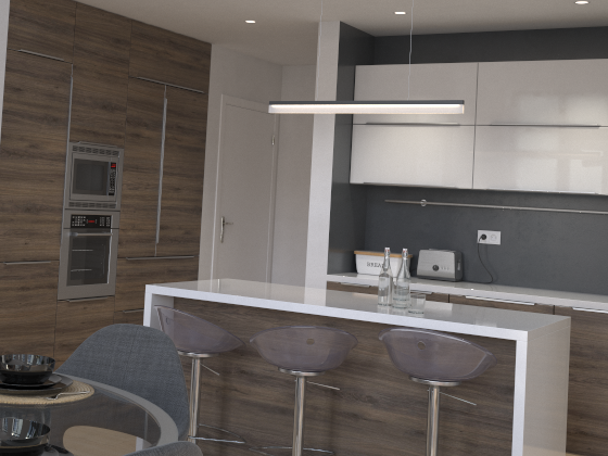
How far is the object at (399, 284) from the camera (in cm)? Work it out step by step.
Opposite edges: (403, 248), (403, 313)
Real span ≈ 29.2 cm
Apparent span = 313 - 248 = 65 px
Focal length ≈ 960 px
Depth = focal length × real span / apparent span = 960 × 29.2 / 65 = 431.3 cm
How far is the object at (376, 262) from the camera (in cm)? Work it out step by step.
Opposite edges: (355, 261), (400, 264)
Real span ≈ 30.4 cm
Apparent span = √((400 - 355)² + (264 - 261)²) = 45 px
Depth = focal length × real span / apparent span = 960 × 30.4 / 45 = 648.5 cm
